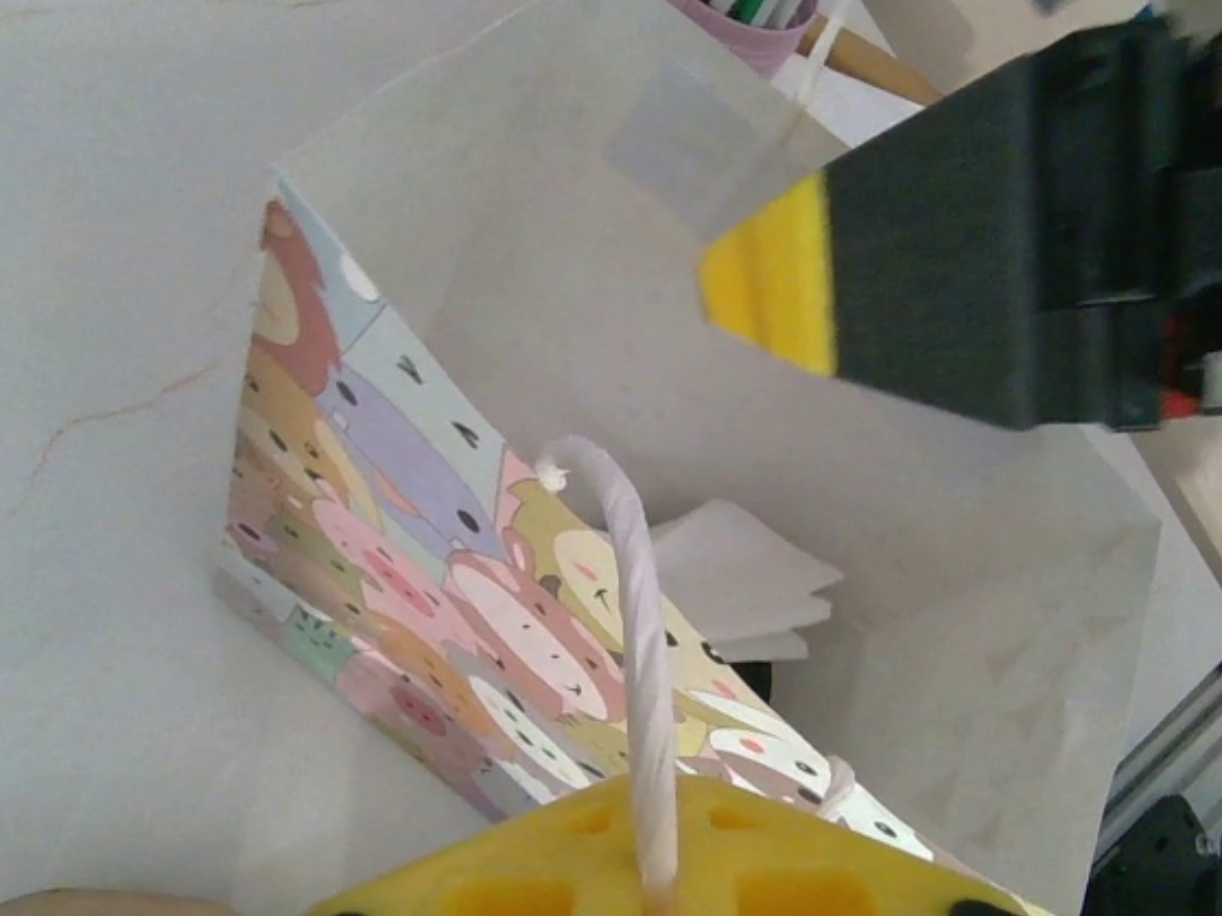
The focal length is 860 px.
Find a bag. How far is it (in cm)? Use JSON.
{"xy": [486, 237], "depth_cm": 26.2}
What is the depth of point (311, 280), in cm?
15.8
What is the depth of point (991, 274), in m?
0.14
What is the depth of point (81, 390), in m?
0.37
